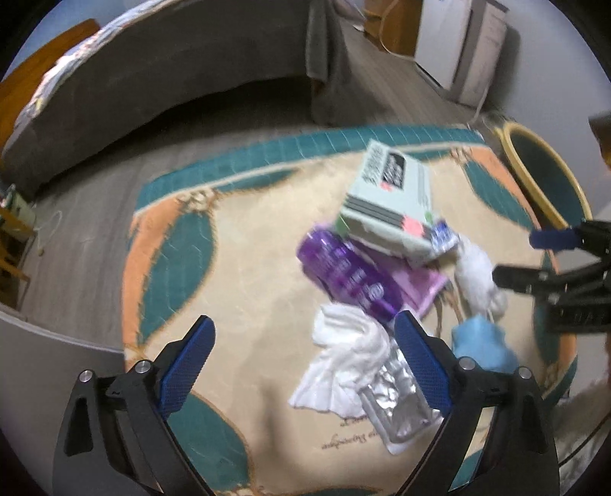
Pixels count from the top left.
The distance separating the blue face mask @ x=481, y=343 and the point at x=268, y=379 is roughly 16.7 centimetres.
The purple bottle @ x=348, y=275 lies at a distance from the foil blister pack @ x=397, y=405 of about 10.7 centimetres.
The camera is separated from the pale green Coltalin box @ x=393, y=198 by 17.5 centimetres.
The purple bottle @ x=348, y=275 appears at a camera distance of 16.6 centimetres.
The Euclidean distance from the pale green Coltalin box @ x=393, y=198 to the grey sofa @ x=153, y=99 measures 80.6 centimetres.
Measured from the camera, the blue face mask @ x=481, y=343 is 13.1 centimetres away.
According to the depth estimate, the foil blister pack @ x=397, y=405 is 13.6 centimetres from the camera.
